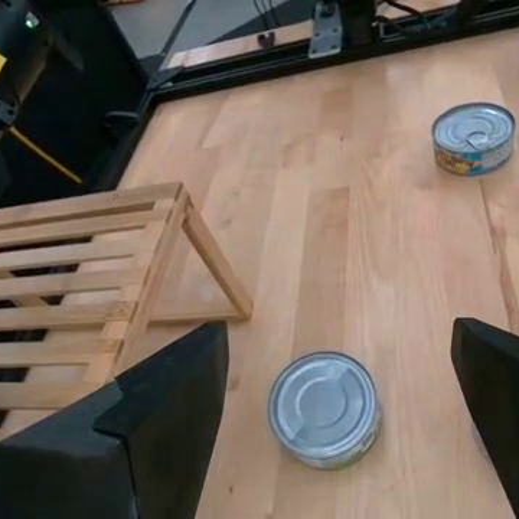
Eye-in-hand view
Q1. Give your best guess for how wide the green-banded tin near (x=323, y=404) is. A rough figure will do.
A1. 9 centimeters

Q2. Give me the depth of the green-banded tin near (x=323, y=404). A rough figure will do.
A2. 35 centimeters

